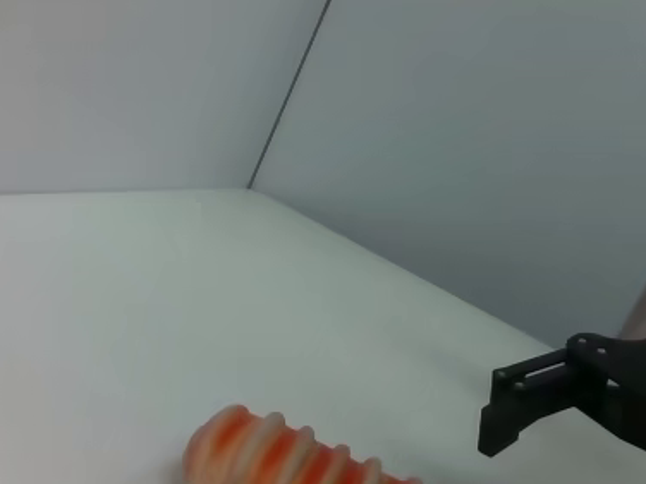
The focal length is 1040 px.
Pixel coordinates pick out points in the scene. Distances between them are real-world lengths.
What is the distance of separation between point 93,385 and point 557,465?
28.3cm

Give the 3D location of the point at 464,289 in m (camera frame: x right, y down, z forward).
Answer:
(0.125, 0.042, 0.931)

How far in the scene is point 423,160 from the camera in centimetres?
91.8

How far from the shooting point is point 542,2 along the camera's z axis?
87.7 cm

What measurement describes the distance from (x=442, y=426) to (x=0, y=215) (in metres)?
0.284

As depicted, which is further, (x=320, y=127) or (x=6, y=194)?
(x=320, y=127)

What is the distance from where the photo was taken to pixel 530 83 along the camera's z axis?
0.890 metres

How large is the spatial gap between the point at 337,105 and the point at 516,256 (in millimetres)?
204

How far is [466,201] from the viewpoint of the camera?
917 millimetres

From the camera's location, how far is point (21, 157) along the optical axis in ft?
2.122

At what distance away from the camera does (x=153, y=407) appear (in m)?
0.461

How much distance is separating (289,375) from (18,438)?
197mm

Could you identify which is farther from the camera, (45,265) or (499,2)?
(499,2)

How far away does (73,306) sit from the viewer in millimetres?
531

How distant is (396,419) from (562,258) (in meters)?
0.391

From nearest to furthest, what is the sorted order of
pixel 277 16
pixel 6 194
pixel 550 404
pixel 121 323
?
pixel 550 404, pixel 121 323, pixel 6 194, pixel 277 16

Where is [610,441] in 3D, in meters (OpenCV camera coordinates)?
(0.184, 0.129, 0.678)

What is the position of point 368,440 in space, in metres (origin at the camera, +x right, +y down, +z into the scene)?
(0.023, 0.100, 0.524)

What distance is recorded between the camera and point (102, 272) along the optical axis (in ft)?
1.941

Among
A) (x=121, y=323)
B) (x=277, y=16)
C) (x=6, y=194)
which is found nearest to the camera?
(x=121, y=323)

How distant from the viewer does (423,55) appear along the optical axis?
0.904 metres

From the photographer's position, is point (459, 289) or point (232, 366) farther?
point (459, 289)

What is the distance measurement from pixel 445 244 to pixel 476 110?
4.66 inches
